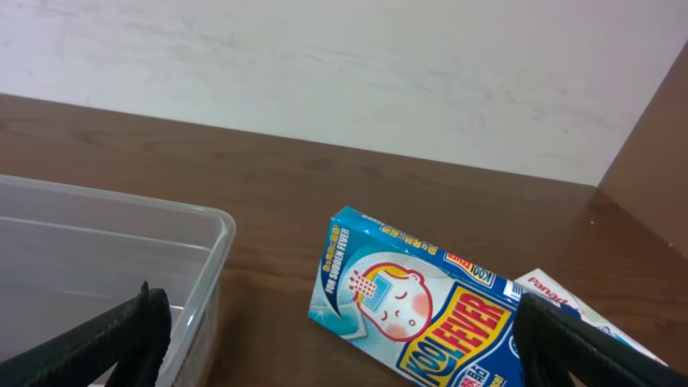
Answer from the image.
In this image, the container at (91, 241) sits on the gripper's left.
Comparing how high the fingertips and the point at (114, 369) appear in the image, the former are higher.
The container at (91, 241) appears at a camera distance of 25.1 cm.
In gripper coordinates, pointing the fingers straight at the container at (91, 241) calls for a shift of 18.2 cm left and 6.6 cm down.
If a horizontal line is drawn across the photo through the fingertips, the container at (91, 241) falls above it.
